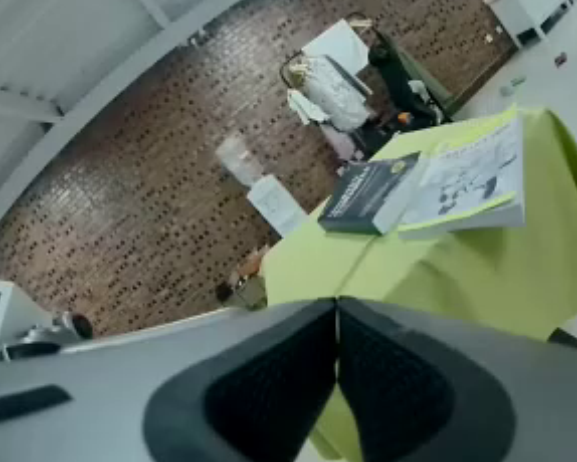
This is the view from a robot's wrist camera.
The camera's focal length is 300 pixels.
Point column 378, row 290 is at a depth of forty-one centimetres.
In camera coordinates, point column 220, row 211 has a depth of three hundred four centimetres.
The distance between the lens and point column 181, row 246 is three hundred nine centimetres.
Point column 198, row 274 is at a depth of three hundred seventeen centimetres.
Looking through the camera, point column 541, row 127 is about thirty-eight centimetres away.
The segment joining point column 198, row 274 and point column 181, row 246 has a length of thirty-three centimetres.
